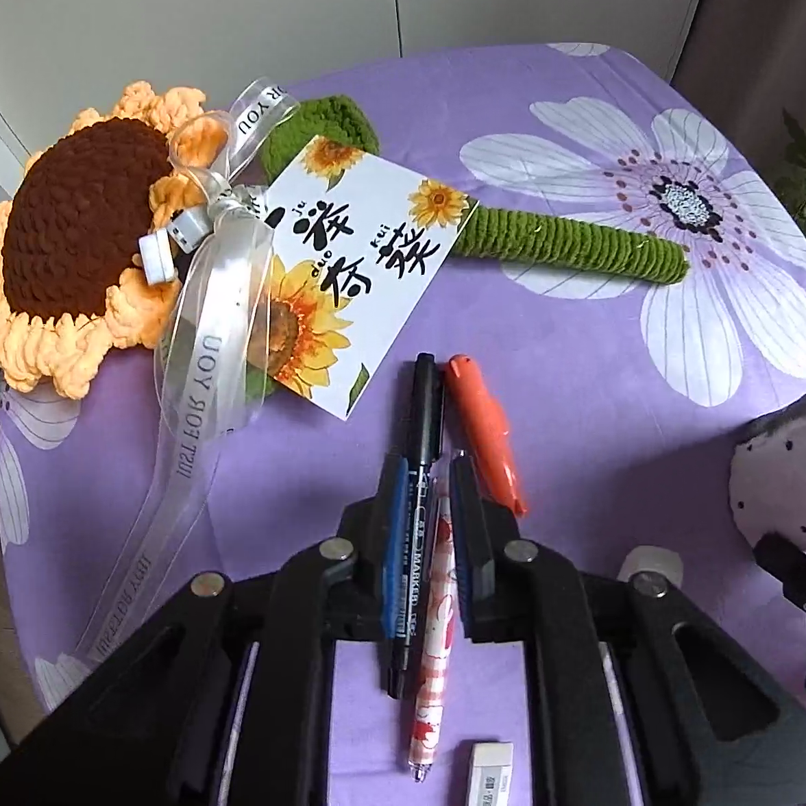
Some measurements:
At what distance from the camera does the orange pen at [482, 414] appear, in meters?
0.16 meters from the camera.
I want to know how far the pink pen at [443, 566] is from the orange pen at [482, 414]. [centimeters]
I get 6 centimeters.
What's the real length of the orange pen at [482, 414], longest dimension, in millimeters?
Maybe 67 millimeters.
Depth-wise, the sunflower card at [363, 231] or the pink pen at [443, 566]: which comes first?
The pink pen is closest.
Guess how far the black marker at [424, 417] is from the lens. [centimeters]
Roughly 16 centimeters from the viewpoint.
